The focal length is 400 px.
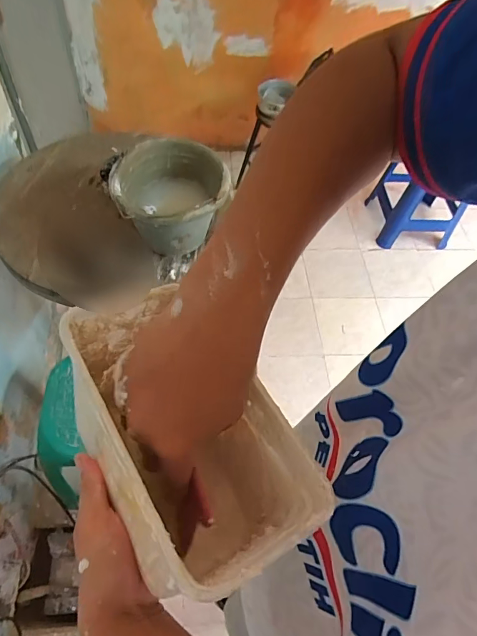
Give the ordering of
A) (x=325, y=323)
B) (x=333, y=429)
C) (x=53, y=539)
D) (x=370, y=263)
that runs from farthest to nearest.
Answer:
(x=370, y=263), (x=325, y=323), (x=53, y=539), (x=333, y=429)

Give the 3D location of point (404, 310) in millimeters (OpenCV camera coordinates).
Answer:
(782, -24, 1959)

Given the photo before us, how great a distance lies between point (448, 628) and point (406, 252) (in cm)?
218.7

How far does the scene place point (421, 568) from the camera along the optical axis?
21.2cm

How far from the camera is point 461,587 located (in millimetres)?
179

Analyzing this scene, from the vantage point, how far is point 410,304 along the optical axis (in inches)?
76.99

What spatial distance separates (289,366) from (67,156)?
1.121m

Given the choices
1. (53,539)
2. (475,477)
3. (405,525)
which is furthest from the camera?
(53,539)

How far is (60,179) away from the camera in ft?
3.998

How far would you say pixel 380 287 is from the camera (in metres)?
1.984

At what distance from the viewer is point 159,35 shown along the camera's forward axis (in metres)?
2.314

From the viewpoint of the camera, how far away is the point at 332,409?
335 mm

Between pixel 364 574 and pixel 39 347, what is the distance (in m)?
1.384

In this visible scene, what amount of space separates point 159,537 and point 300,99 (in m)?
0.298

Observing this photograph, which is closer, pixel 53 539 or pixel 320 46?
pixel 53 539

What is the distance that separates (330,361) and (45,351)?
114.6 cm

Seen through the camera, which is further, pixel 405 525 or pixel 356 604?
pixel 356 604

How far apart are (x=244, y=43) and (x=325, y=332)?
1745 millimetres

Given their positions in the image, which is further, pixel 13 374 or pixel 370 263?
pixel 370 263

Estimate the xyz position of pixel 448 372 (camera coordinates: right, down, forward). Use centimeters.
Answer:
(12.3, 3.3, 24.1)

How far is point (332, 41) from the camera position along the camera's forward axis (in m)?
2.272

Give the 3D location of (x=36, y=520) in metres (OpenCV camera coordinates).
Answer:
(-0.665, 0.672, 1.249)

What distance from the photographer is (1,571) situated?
1.033 m
